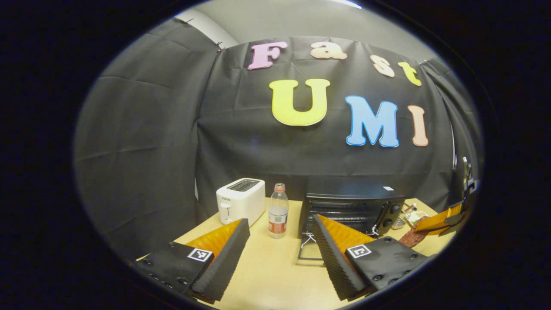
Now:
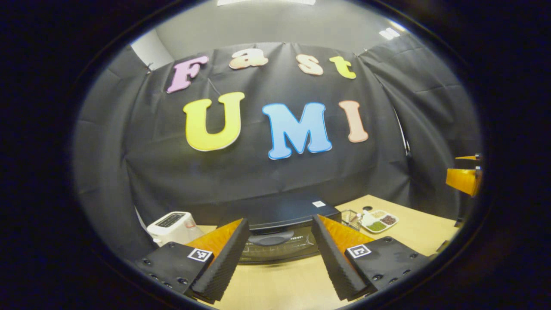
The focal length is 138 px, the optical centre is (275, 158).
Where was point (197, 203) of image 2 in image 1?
[270, 172]
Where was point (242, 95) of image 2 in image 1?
[327, 82]
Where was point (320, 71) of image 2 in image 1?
[392, 74]
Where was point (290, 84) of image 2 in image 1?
[368, 81]
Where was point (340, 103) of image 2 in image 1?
[409, 106]
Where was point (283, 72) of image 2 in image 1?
[360, 68]
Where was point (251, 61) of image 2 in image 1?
[331, 53]
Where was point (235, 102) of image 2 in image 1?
[322, 87]
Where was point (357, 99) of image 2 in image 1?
[422, 106]
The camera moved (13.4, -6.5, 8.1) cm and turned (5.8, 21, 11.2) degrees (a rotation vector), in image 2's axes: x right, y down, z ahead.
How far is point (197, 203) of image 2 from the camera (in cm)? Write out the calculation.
Match in image 1: (270, 172)
Lens distortion: too large to triangulate
Depth ≈ 61.8 cm
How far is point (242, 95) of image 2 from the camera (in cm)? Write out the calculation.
Match in image 1: (327, 82)
Lens distortion: too large to triangulate
Depth ≈ 67.4 cm
